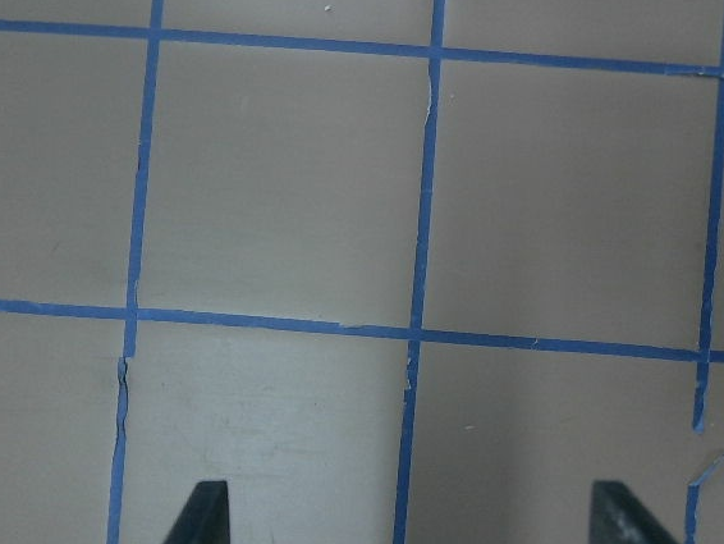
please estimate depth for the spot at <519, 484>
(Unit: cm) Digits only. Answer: 49.6
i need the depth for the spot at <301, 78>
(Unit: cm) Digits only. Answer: 50.7
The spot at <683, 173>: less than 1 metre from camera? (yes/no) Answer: Yes.
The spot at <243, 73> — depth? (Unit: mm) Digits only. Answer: 507
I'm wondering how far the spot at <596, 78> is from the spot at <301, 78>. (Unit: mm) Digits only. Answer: 250
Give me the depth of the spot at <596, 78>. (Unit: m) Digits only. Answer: 0.502
